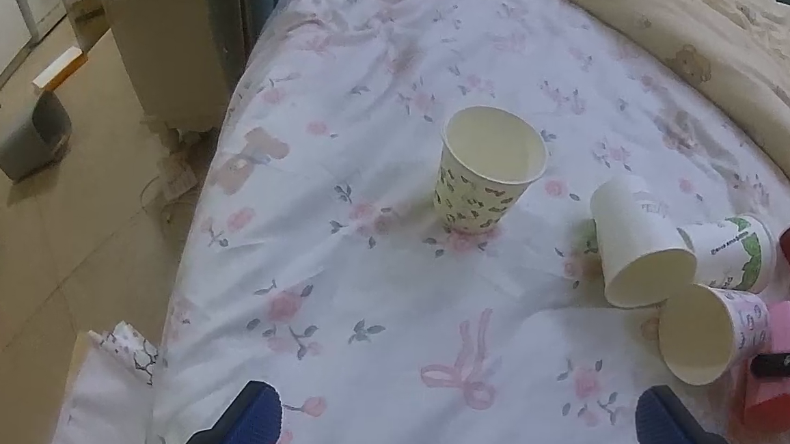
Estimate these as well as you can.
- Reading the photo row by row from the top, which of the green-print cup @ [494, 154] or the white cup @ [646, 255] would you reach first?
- The green-print cup.
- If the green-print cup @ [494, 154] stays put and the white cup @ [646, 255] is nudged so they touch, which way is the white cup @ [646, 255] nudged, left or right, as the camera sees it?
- Left.
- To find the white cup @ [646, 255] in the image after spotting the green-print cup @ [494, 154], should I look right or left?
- Right.
